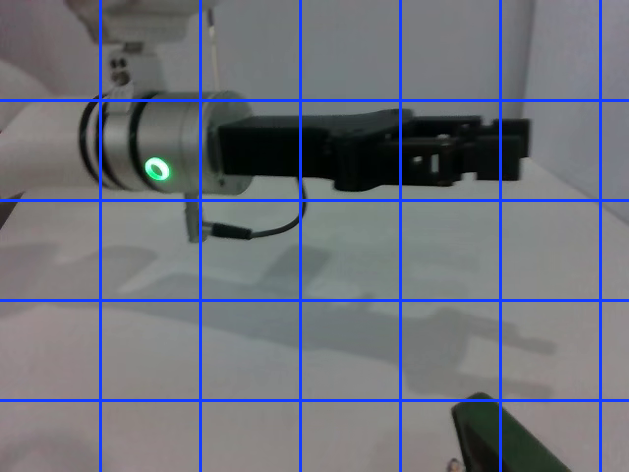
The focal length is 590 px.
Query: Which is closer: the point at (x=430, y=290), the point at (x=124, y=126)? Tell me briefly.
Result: Going with the point at (x=124, y=126).
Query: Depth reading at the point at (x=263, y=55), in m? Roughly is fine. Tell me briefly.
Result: 0.63m.
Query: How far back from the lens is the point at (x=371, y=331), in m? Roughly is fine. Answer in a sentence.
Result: That's 0.43m.
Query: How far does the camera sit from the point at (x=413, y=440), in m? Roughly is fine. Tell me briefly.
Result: Depth: 0.34m.
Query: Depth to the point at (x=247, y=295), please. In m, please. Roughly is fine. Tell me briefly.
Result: Somewhere near 0.47m.
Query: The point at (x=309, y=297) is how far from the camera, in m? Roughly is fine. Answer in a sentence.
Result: The depth is 0.47m.
